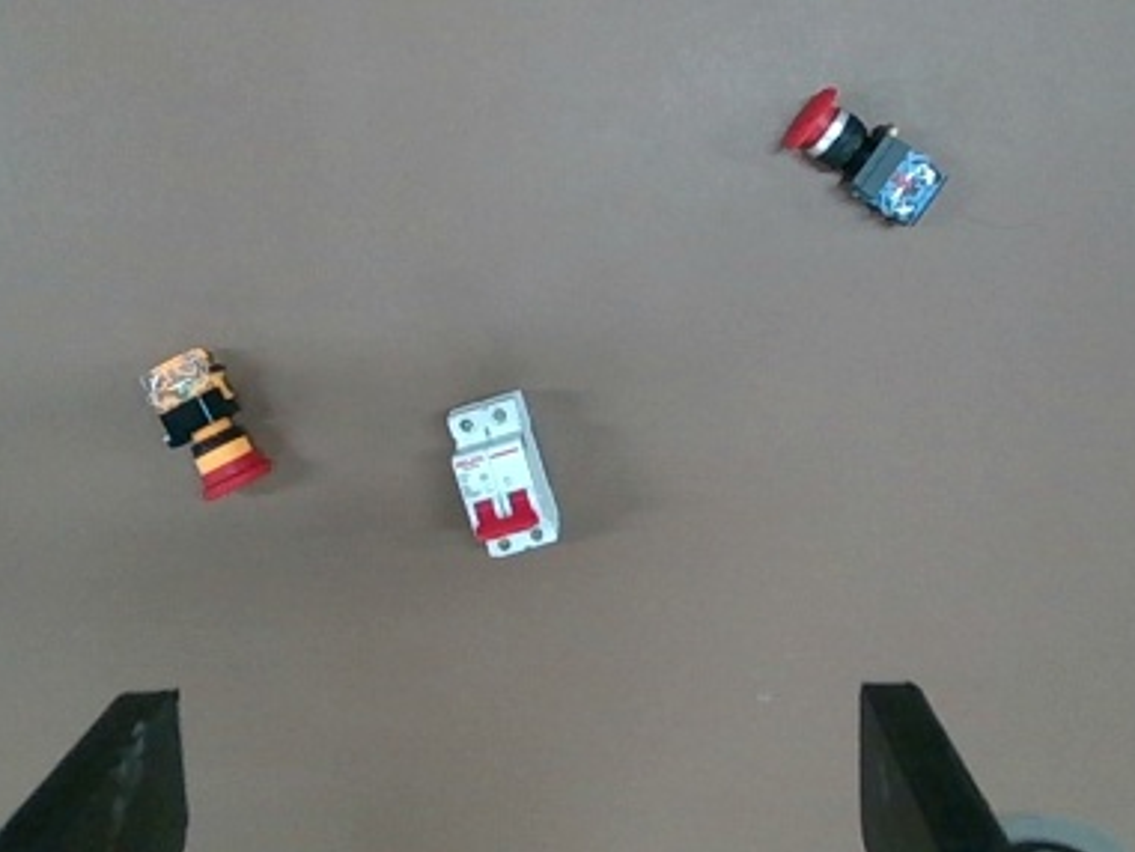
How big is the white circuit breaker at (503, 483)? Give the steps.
Real span ≈ 7.6 cm
Endpoints: (480, 403), (522, 549)
Apparent span = √((522 - 480)² + (549 - 403)²) = 152 px
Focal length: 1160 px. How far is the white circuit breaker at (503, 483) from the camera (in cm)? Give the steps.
Distance from the camera = focal length · real span / apparent span = 1160 · 7.6 / 152 = 58.0 cm
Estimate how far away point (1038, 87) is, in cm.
60.7
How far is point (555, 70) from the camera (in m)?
0.611
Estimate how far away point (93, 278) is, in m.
0.623
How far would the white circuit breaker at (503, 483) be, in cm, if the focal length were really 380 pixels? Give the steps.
Distance from the camera = focal length · real span / apparent span = 380 · 7.6 / 152 = 19.0 cm
